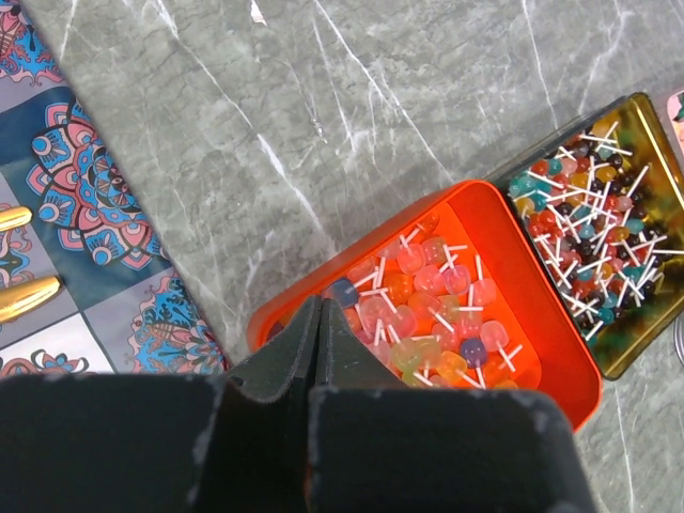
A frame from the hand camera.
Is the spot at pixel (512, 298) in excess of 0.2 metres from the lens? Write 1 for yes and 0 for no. 1
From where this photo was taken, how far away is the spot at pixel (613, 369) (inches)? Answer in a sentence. The range from the camera to the spot at pixel (613, 369) is 12.1 inches.
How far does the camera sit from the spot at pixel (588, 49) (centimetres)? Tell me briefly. The depth of the spot at pixel (588, 49) is 38.8 centimetres.
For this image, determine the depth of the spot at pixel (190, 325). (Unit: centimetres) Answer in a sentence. In this image, the depth of the spot at pixel (190, 325) is roughly 25.3 centimetres.
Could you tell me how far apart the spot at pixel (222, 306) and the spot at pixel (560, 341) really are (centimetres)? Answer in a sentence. The direct distance between the spot at pixel (222, 306) and the spot at pixel (560, 341) works out to 24.1 centimetres.
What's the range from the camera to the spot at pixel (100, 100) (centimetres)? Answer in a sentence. The distance between the lens and the spot at pixel (100, 100) is 25.2 centimetres.
